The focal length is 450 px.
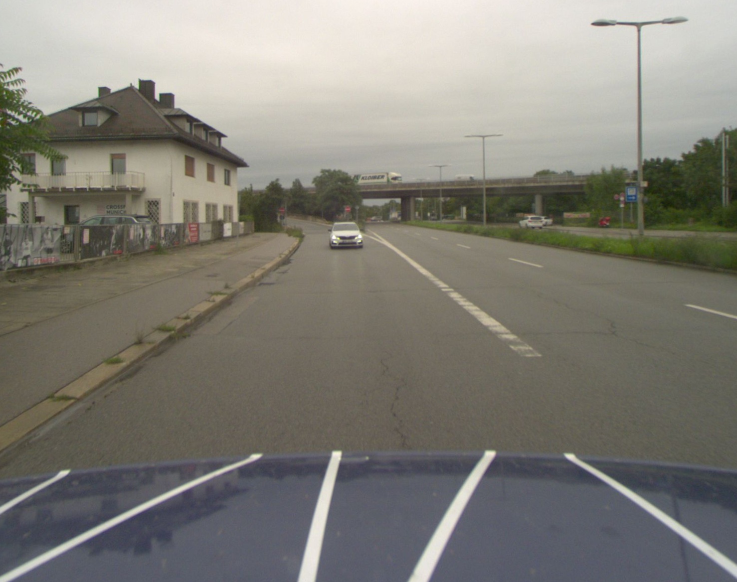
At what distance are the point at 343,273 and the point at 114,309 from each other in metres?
6.45

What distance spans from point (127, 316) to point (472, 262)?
10450 mm

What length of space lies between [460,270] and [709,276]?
18.0 feet

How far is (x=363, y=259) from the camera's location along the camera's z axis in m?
16.7

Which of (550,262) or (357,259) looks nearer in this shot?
(550,262)

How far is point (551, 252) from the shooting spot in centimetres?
1751

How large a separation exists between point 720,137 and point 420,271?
1732 inches

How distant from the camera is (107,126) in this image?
26528mm

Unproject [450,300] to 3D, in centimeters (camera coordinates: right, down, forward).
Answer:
(144, 13, 855)

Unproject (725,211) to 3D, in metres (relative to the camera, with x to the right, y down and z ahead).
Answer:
(26.62, -6.19, 35.59)

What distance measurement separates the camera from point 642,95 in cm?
1622

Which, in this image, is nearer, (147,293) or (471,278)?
(147,293)

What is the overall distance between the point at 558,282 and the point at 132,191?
24.5m

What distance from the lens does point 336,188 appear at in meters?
73.6

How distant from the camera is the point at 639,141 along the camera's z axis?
16426mm

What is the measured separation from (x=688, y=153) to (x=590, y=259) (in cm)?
4769

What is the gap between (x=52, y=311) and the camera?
24.9 ft

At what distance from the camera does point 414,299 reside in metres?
8.79

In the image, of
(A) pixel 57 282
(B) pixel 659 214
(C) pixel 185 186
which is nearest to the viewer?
(A) pixel 57 282

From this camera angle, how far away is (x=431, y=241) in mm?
25879

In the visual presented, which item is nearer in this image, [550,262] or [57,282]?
[57,282]

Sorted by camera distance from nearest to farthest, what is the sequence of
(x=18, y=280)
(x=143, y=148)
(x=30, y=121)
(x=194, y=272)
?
(x=30, y=121) < (x=18, y=280) < (x=194, y=272) < (x=143, y=148)

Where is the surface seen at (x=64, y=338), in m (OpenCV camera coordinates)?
(-4.24, 0.65, 6.16)
